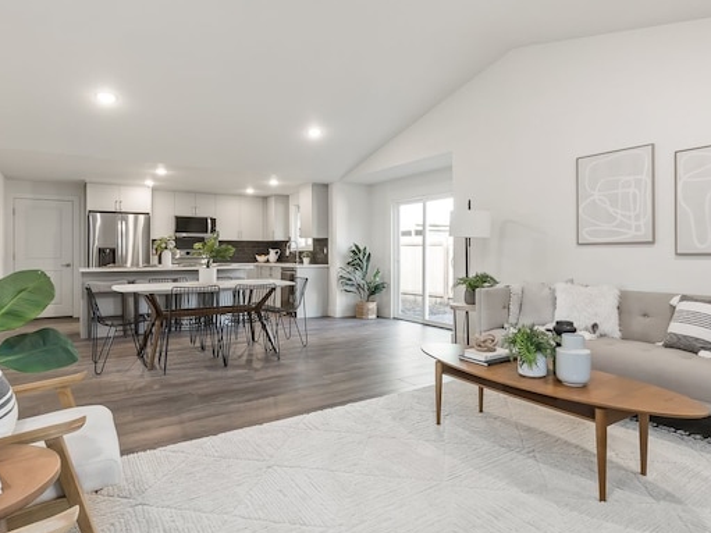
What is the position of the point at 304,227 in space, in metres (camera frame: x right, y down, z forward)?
(-0.89, -0.68, 8.18)

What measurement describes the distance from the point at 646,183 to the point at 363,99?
309 cm

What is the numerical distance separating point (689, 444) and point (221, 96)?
16.5 ft

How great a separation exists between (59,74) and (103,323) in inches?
92.1

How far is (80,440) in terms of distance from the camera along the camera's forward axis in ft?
5.89

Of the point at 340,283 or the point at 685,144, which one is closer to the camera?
the point at 685,144

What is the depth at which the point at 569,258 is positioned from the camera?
4.33 m

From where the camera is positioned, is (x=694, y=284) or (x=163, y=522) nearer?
(x=163, y=522)

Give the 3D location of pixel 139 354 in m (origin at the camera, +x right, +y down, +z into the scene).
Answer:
(-2.22, 0.91, 4.88)

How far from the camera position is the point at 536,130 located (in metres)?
4.61

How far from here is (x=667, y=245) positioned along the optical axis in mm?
3652

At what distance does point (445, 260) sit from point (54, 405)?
16.8 ft

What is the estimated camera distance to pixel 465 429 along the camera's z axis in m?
2.86

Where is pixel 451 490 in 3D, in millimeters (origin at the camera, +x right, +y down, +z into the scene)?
(445, 1035, 2144)

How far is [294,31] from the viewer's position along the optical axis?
4.20 m

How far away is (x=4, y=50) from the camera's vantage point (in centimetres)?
401

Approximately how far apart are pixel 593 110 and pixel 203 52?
3586 mm

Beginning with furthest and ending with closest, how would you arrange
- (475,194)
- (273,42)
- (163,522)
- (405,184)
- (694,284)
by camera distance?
(405,184) > (475,194) > (273,42) > (694,284) > (163,522)

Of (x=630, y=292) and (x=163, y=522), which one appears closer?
(x=163, y=522)

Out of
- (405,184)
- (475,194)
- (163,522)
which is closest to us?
(163,522)

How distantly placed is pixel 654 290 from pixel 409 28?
3.09 m

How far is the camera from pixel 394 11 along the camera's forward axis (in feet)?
13.2

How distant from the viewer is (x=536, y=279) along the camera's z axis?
463 cm
